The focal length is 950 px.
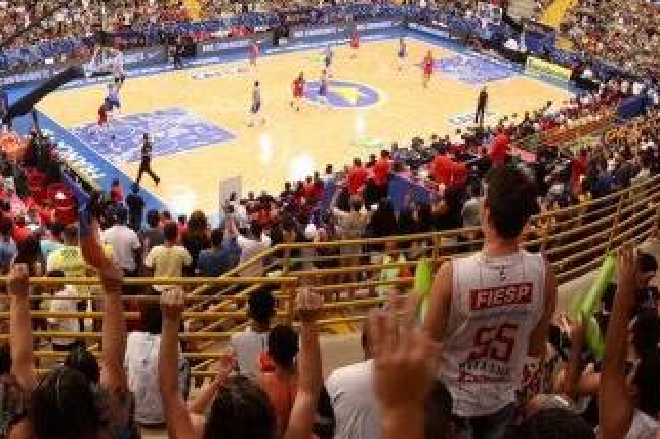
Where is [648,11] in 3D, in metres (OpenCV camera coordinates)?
(14.05, -9.40, 46.09)

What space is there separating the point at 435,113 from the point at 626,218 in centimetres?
2254

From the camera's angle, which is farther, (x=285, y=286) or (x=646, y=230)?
(x=646, y=230)

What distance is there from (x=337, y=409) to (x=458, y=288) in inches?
33.2

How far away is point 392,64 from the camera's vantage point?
135ft

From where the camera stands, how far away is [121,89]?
35.1 metres

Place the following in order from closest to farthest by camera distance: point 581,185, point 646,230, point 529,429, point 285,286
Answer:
1. point 529,429
2. point 285,286
3. point 646,230
4. point 581,185

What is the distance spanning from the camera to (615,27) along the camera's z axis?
44.4 m

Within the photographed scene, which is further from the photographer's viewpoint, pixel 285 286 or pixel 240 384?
pixel 285 286

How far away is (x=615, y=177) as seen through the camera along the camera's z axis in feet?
51.7

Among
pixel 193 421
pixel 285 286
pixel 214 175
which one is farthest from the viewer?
pixel 214 175

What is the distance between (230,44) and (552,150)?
72.4ft

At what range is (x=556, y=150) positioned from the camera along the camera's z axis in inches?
940

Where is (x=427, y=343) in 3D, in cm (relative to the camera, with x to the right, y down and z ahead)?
(22, 29, 231)

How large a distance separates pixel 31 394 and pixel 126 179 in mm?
22074

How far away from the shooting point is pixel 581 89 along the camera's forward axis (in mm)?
39780

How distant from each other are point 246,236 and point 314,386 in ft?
30.2

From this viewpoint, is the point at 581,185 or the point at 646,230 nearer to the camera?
the point at 646,230

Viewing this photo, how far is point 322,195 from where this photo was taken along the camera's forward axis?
2093 cm

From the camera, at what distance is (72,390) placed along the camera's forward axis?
3.93 meters

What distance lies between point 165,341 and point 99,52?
3570cm

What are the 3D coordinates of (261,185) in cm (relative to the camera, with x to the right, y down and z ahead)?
(-190, -92, 2589)

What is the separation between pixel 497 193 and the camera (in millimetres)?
4548
